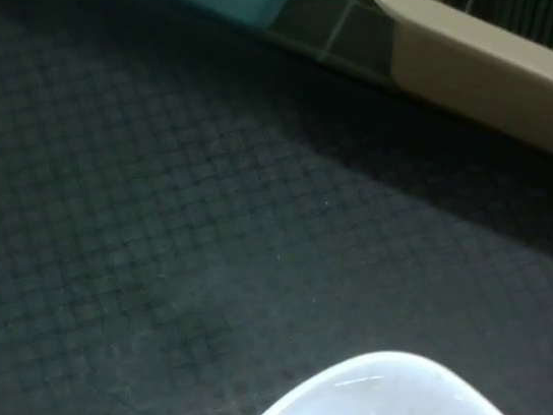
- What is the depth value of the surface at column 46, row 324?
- Estimated at 0.373 m.
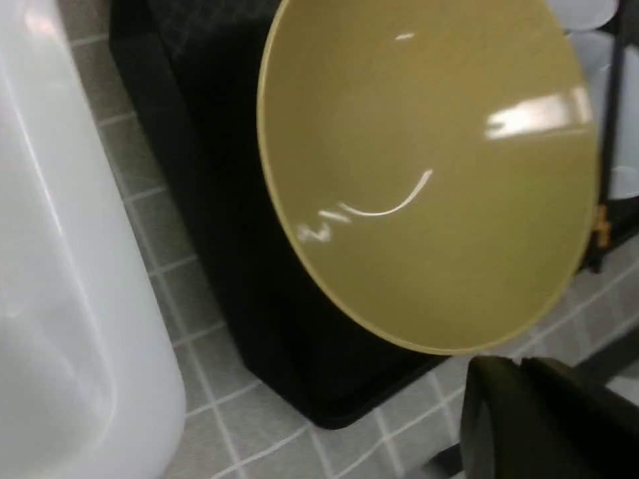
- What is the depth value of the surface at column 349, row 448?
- Estimated at 0.337 m.
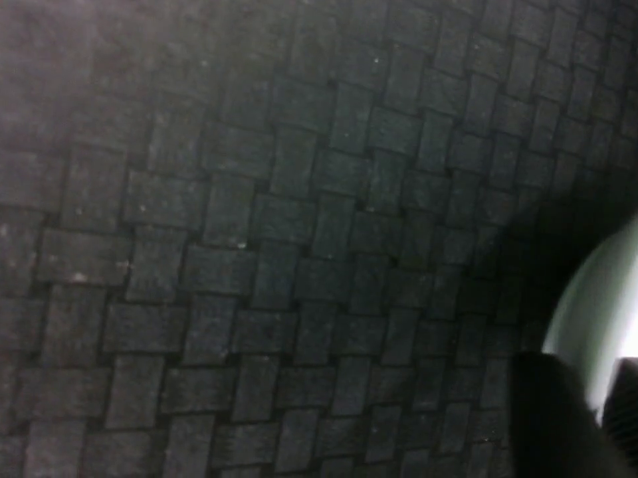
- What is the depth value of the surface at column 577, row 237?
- Estimated at 0.158 m.
